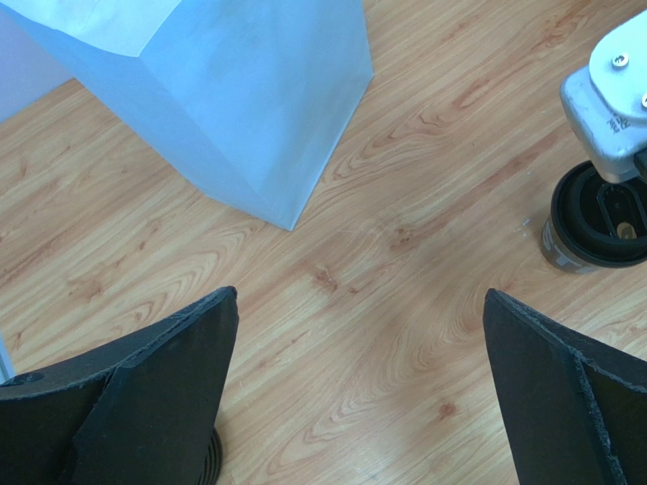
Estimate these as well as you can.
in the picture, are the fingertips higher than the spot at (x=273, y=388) Yes.
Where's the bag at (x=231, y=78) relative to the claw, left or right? That's left.
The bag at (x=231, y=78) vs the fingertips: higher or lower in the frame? In the frame, the bag at (x=231, y=78) appears higher than the fingertips.
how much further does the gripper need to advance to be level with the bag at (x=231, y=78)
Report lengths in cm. The bag at (x=231, y=78): 17.5 centimeters.
